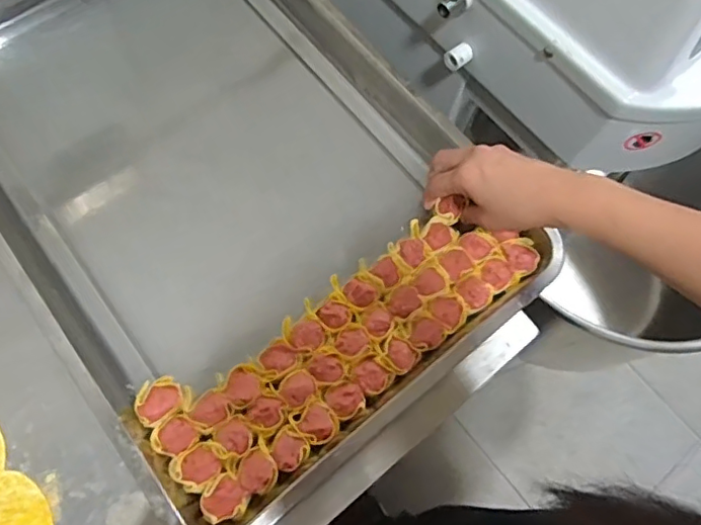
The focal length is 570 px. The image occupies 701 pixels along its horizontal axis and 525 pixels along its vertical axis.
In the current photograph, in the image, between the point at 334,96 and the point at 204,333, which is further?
the point at 334,96

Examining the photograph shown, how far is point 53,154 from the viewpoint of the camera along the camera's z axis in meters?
0.553

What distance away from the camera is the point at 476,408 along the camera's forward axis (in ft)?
4.215

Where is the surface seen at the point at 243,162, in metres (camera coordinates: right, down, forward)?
(-0.112, -0.105, 0.588)

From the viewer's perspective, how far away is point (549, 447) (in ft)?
4.236

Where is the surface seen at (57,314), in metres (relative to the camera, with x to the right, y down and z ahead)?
(-0.236, 0.041, 0.455)

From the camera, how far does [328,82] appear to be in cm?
59.2

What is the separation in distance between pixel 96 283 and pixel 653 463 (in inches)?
49.20

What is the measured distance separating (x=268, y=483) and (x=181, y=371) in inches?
4.73

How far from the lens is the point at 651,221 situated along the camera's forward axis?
0.391 metres

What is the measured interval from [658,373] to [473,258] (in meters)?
1.023

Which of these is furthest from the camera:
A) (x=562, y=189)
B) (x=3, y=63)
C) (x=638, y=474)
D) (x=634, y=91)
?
(x=638, y=474)

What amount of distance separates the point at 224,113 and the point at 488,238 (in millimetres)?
304

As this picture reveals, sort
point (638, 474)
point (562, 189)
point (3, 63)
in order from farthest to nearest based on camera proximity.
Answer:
point (638, 474)
point (3, 63)
point (562, 189)

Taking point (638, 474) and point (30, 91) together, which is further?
point (638, 474)

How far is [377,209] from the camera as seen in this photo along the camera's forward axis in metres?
0.565

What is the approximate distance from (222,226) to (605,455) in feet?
3.611

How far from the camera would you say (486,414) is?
1284 mm

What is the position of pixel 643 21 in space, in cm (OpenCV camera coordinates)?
(25.2, -20.8, 49.2)

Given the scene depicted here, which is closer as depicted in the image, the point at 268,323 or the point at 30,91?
the point at 268,323

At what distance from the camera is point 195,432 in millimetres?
448

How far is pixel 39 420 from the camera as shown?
0.462 metres

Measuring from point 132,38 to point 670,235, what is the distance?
0.563 m
